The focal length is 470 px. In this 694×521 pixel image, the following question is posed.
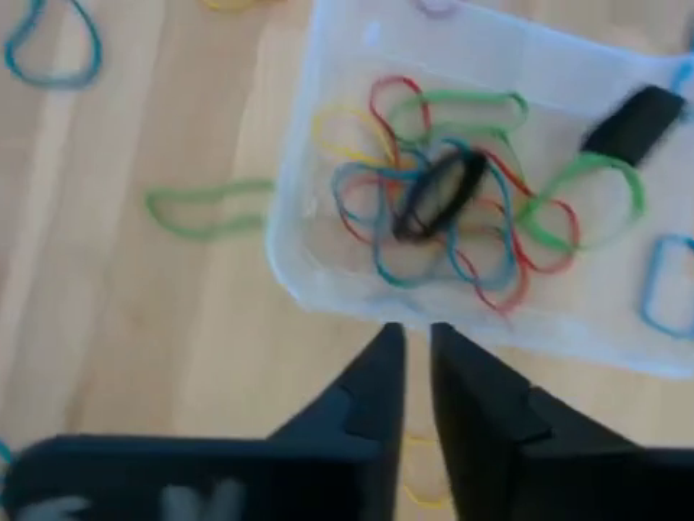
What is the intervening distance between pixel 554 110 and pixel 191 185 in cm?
20.4

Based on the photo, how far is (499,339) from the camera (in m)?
0.26

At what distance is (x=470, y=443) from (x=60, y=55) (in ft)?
0.86

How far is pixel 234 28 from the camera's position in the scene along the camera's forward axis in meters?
0.24

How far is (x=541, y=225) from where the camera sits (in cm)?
26.2

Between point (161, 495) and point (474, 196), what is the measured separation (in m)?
0.24

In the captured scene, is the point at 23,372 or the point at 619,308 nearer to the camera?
the point at 23,372

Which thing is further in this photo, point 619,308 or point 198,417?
point 619,308

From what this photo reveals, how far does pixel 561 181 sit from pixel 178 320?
222 millimetres

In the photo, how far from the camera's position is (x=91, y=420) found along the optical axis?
242 millimetres

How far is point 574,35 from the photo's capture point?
0.864 feet

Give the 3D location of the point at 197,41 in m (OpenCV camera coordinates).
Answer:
(-0.076, -0.112, 0.242)

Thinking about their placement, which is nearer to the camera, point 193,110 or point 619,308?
point 193,110

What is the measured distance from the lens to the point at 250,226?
0.25 m

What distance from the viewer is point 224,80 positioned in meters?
0.24

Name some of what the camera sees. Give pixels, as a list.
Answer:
- dark band [440, 194]

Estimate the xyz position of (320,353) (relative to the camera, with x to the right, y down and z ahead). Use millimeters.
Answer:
(-14, 51, 253)

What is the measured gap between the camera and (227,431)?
0.25m
